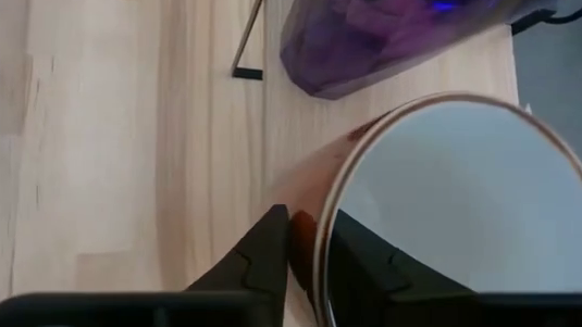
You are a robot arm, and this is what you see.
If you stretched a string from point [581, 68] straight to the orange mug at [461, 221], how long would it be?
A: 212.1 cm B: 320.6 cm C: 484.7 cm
A
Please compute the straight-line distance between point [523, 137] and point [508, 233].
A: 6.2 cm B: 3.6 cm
B
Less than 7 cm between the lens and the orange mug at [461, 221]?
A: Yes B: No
B
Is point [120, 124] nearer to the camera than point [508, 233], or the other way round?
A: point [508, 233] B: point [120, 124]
A
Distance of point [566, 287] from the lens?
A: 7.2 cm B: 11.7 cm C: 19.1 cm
B
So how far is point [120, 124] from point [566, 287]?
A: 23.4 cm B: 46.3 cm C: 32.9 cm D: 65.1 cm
C
